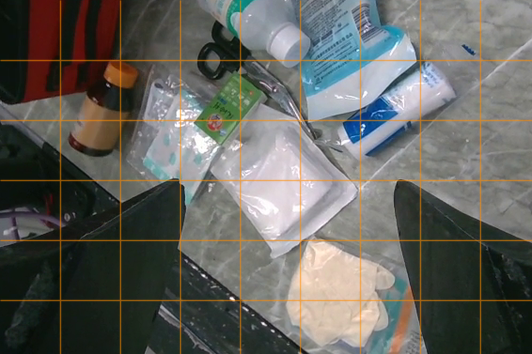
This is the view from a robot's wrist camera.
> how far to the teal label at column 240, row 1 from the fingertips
18.8 centimetres
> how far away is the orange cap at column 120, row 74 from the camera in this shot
36.9 centimetres
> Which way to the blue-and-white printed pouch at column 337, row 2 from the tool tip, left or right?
right
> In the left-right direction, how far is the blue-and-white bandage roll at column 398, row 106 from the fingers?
right 6.9 centimetres
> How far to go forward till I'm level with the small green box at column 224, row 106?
14.4 centimetres
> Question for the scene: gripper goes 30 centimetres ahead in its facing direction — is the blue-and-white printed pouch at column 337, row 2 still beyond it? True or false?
false
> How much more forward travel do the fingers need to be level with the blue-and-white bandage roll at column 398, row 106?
9.7 centimetres
